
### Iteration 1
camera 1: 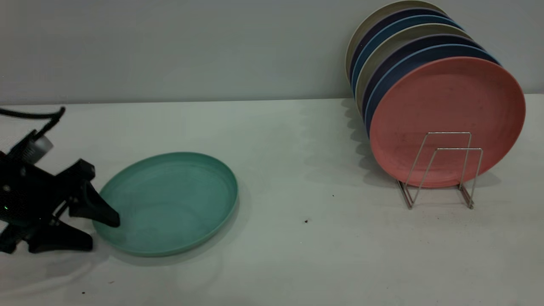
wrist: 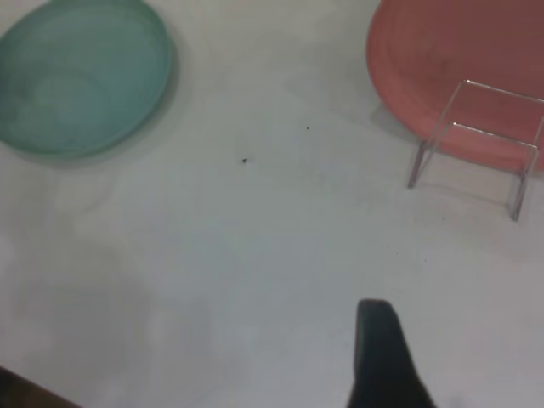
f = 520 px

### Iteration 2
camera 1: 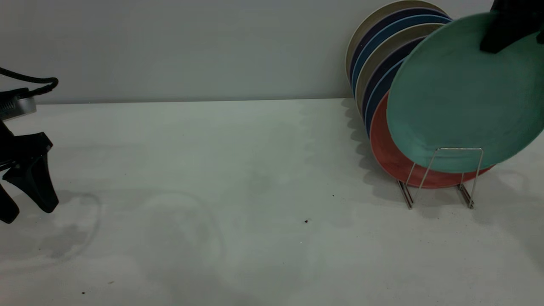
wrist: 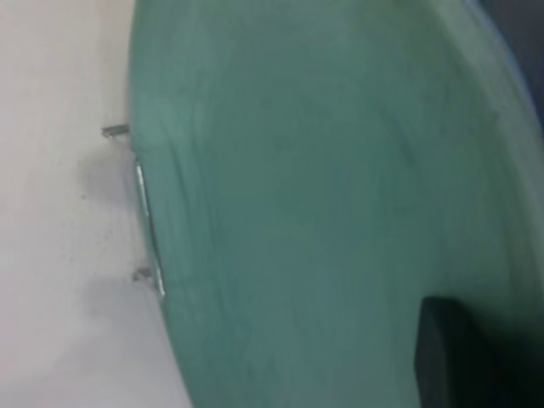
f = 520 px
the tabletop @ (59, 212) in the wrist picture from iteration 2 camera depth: 29.2 cm
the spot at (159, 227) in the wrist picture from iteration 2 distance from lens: 30.1 cm
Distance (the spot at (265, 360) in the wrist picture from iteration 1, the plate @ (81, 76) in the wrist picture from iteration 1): 34.4 cm
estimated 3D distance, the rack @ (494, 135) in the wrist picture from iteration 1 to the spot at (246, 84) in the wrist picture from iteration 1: 23.1 cm
